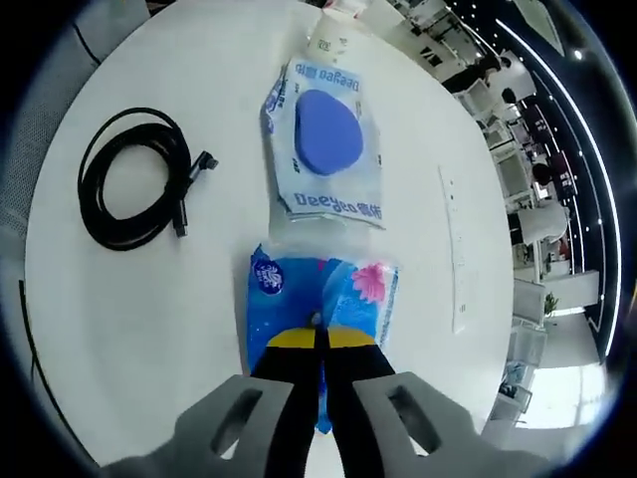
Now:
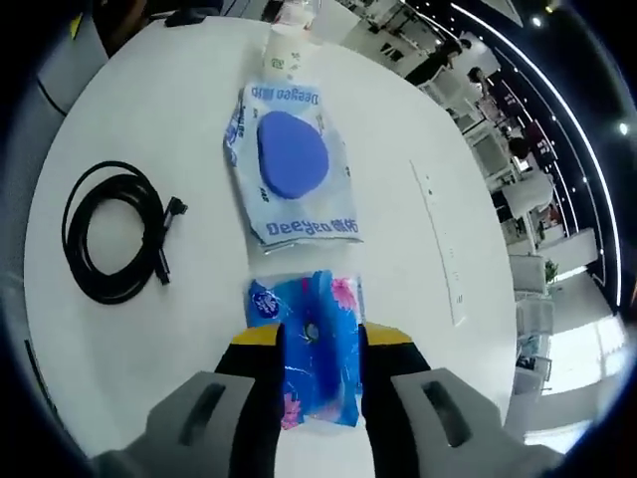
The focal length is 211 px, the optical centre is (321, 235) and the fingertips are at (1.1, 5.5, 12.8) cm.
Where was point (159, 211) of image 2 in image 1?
[187, 164]
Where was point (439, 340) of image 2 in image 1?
[435, 345]
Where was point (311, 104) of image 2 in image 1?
[351, 89]
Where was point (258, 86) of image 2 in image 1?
[302, 63]
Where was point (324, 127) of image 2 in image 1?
[362, 114]
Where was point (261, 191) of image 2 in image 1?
[293, 162]
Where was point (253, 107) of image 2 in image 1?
[295, 81]
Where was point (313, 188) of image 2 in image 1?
[344, 168]
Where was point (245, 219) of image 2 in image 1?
[273, 185]
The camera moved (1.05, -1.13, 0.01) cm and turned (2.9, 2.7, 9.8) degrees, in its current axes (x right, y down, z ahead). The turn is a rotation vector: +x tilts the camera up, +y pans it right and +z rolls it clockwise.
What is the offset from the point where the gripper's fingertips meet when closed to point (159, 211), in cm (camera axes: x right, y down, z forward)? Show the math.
Same point in image 1: (187, 164)
Lens distortion: too large to triangulate
Estimated depth ≈ 12.8 cm
Right of the camera ≈ -12.6 cm
Down from the camera ≈ -1.8 cm
Offset = (right, down, depth) - fingertips = (-12.6, -1.8, 12.8) - (1.1, 5.5, 12.8) = (-13.7, -7.3, 0.0) cm
Between the fingers? no
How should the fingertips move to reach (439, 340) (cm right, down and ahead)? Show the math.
Same point in image 1: (435, 345)
Lens distortion: too large to triangulate
Estimated depth ≈ 24.6 cm
Right of the camera ≈ 17.3 cm
Down from the camera ≈ 15.4 cm
Offset = (right, down, depth) - fingertips = (17.3, 15.4, 24.6) - (1.1, 5.5, 12.8) = (16.2, 9.9, 11.8) cm
Between the fingers? no
